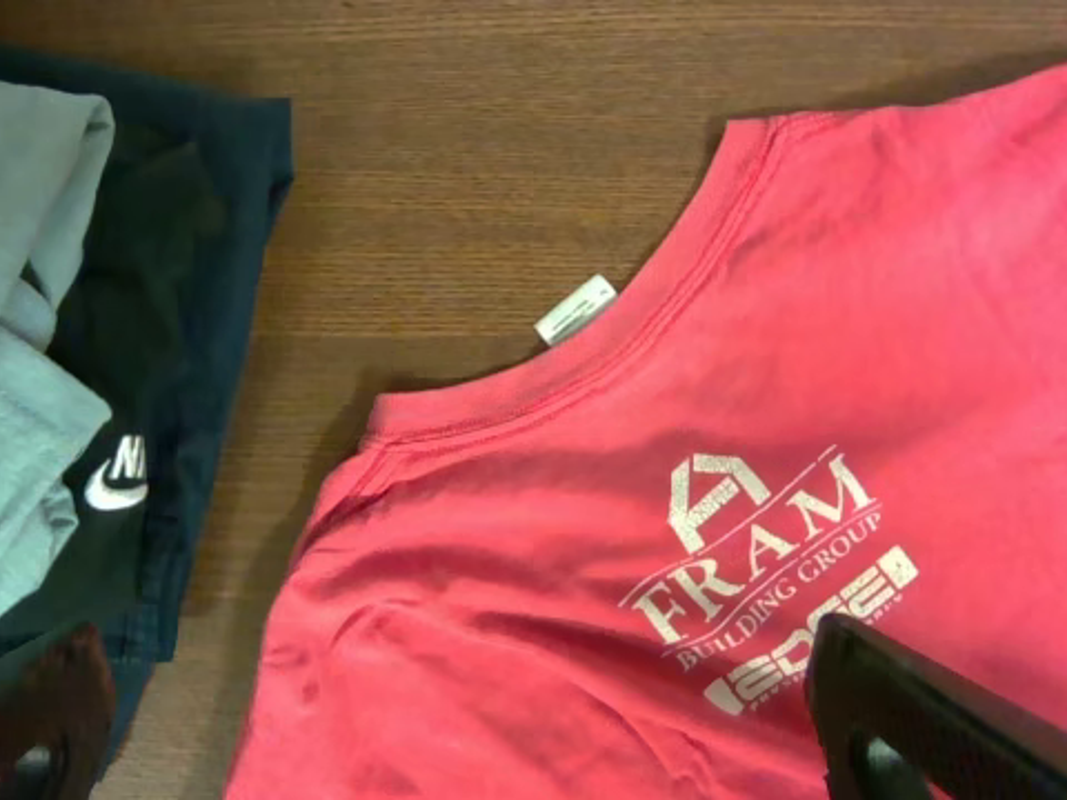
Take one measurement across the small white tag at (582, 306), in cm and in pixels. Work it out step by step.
Actual size ≈ 3.3 cm
Edges: (544, 337), (608, 285)
Size in pixels = √((608 − 544)² + (337 − 285)²) = 82 px
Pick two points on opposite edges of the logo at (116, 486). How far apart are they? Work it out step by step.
Actual size ≈ 1.9 cm
Edges: (116, 452), (116, 510)
Size in pixels = 510 − 452 = 58 px
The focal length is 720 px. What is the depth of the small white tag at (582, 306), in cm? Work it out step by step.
Distance = focal length × actual size / size in pixels = 720 × 3.3 / 82 = 29.0 cm
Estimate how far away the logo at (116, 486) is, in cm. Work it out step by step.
Distance = focal length × actual size / size in pixels = 720 × 1.9 / 58 = 23.6 cm
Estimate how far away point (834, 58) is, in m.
0.288
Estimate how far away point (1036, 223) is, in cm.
28.7
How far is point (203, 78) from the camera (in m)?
0.285
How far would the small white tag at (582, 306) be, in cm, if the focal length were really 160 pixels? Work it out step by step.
Distance = focal length × actual size / size in pixels = 160 × 3.3 / 82 = 6.4 cm
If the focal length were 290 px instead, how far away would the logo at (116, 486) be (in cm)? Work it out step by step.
Distance = focal length × actual size / size in pixels = 290 × 1.9 / 58 = 9.5 cm
